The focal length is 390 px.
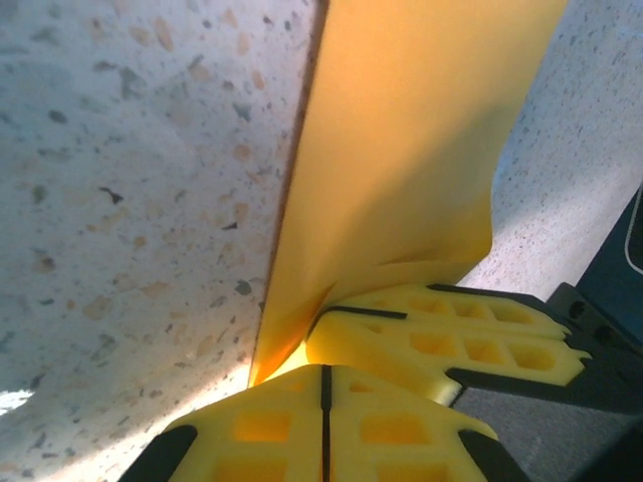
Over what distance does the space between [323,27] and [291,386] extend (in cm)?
6.6

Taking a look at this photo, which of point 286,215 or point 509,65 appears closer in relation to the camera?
point 286,215

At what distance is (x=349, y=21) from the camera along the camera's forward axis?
6.6 cm

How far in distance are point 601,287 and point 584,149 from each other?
0.50 m

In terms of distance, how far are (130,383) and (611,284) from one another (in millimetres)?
704

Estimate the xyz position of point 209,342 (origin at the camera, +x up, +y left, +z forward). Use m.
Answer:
(-0.022, 0.024, 0.083)

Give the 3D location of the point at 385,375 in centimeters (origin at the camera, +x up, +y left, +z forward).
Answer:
(-3.1, -1.4, 8.8)

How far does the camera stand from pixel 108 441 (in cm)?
7.7

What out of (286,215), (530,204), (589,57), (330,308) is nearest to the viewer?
(286,215)

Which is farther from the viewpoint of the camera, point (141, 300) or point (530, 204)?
point (530, 204)

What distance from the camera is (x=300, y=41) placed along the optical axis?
62 millimetres

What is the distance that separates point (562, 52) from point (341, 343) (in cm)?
12.2

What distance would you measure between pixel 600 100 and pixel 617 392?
16.5 centimetres

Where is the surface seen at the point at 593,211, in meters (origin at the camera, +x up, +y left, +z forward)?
(0.025, -0.235, 0.335)

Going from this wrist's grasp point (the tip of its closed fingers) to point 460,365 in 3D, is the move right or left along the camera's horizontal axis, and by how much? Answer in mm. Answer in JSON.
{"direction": "right", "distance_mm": 29}

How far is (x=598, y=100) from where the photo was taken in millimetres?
186

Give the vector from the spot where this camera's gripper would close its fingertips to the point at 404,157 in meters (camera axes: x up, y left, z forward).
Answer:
(0.054, -0.019, 0.002)

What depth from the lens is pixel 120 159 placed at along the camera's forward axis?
2.05 inches

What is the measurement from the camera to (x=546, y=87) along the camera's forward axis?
13.6cm

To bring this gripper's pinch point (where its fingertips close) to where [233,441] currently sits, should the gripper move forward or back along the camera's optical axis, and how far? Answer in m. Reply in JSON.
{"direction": "back", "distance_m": 0.033}

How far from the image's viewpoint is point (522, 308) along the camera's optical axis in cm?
11.2

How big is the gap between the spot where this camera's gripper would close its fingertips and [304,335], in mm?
16

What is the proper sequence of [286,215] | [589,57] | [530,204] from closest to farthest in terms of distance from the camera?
[286,215] → [589,57] → [530,204]

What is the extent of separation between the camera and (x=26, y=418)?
6.2cm

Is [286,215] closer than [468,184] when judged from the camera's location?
Yes

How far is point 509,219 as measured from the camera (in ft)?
0.60
